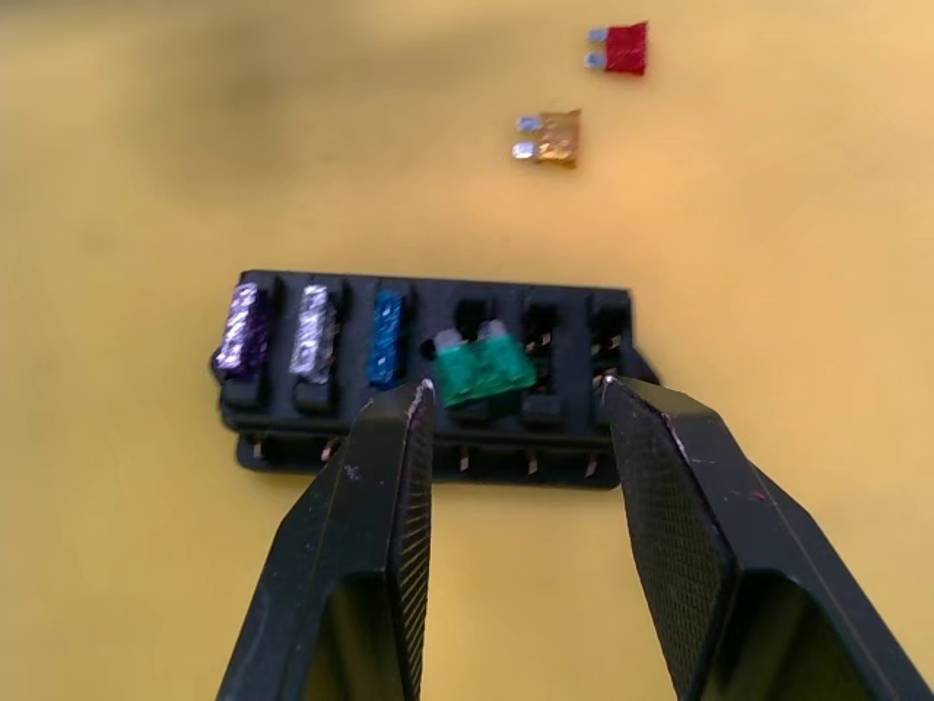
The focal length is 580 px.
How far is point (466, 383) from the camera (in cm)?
11.9
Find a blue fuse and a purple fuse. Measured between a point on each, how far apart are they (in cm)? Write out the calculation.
Blue fuse: pixel (387, 307), depth ≈ 12.2 cm
Purple fuse: pixel (241, 354), depth ≈ 11.8 cm
Gap in the image plane ≈ 3.1 cm
Depth gap = 12.2 − 11.8 = 0.4 cm
Total distance = √(gap in the image plane² + depth gap²) = √(3.1² + 0.4²) = 3.1 cm
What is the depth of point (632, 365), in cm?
12.7
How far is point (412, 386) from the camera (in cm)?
9.8
